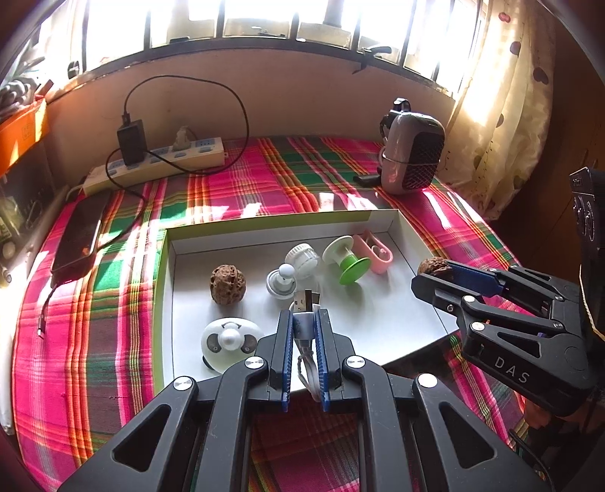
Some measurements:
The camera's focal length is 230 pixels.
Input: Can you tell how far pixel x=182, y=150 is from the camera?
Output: approx. 31.2cm
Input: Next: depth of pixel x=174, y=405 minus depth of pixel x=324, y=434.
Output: approx. -7.2cm
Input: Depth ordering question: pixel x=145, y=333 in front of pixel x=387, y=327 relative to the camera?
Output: yes
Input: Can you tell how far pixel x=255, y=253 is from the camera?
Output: approx. 21.8cm
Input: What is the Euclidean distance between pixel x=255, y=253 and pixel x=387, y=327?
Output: approx. 13.8cm
